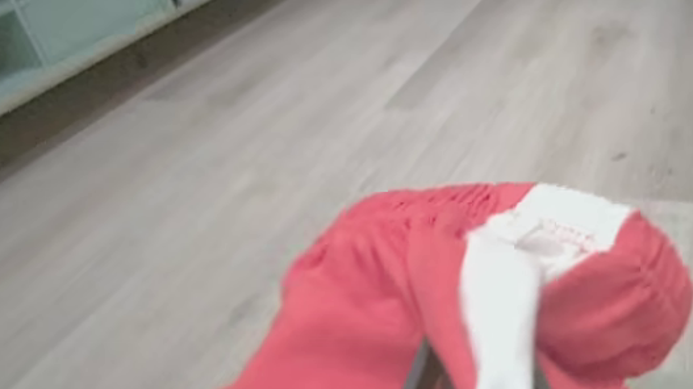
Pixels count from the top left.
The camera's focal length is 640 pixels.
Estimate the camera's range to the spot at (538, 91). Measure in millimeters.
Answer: 1501 millimeters
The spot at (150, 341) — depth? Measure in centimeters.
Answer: 104.2 centimeters
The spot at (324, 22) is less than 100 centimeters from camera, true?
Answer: no
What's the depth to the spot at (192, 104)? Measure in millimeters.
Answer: 1847 millimeters
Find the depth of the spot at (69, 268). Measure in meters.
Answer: 1.280 meters
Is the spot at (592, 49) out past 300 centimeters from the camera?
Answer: no
